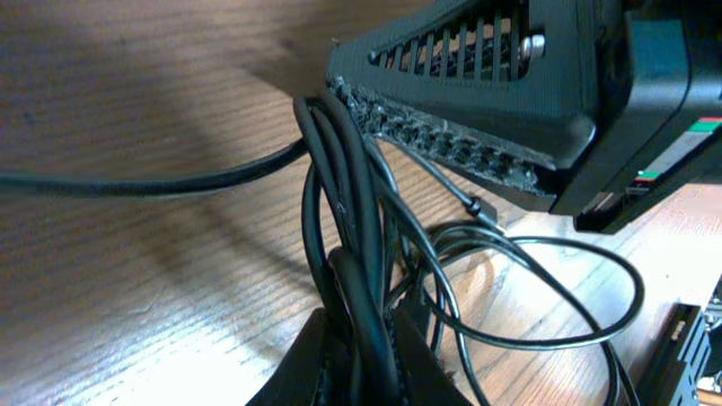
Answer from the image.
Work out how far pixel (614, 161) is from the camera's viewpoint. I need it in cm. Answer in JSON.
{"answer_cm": 8.9}
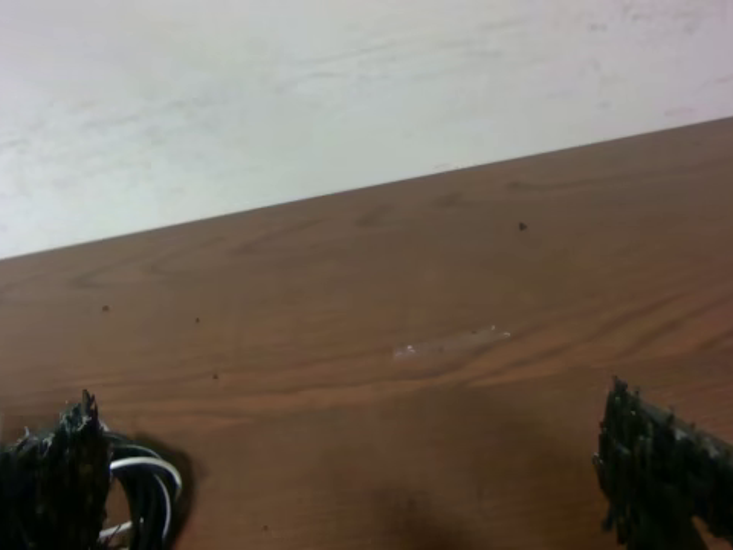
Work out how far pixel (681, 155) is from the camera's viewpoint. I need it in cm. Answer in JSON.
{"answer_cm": 54.1}
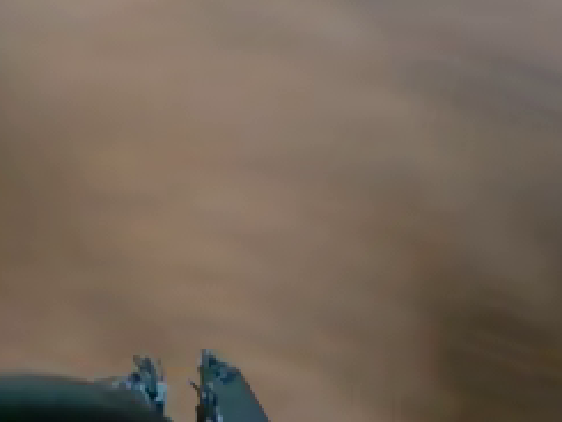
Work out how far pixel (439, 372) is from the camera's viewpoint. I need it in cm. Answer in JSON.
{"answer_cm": 30.2}
